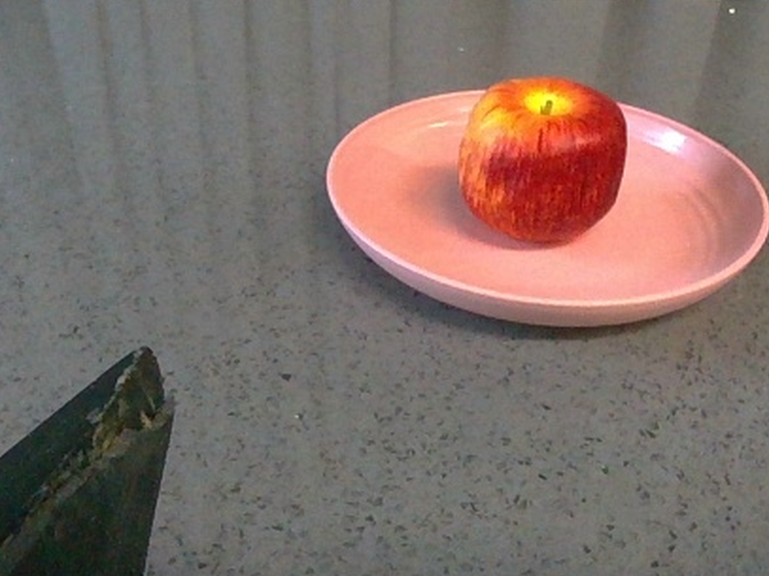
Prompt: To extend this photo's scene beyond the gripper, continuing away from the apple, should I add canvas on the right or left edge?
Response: left

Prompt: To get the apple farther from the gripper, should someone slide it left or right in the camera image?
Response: right

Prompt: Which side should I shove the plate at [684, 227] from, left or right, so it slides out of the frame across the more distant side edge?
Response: right

